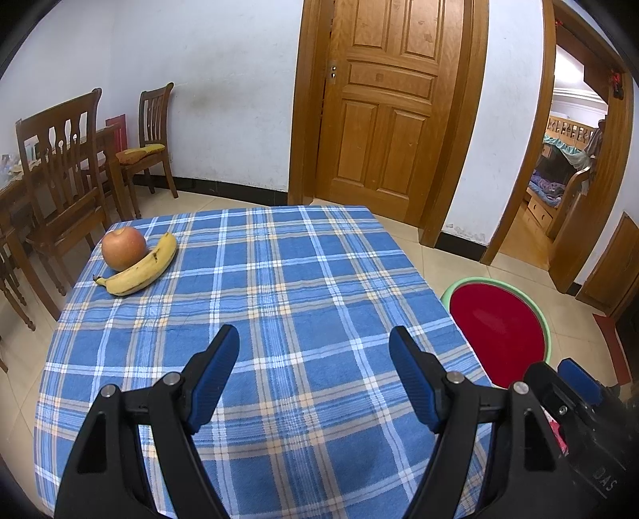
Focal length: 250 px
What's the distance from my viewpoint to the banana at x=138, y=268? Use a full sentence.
The banana at x=138, y=268 lies at roughly 25.9cm from the camera.
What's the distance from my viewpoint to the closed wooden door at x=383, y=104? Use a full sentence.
The closed wooden door at x=383, y=104 lies at roughly 120.8cm from the camera.
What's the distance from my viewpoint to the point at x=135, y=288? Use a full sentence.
The point at x=135, y=288 lies at roughly 25.8cm from the camera.
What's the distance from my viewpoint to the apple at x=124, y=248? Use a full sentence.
The apple at x=124, y=248 lies at roughly 26.7cm from the camera.
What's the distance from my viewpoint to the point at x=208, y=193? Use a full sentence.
The point at x=208, y=193 lies at roughly 171.2cm from the camera.
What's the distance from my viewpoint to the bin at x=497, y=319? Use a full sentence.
The bin at x=497, y=319 lies at roughly 40.3cm from the camera.
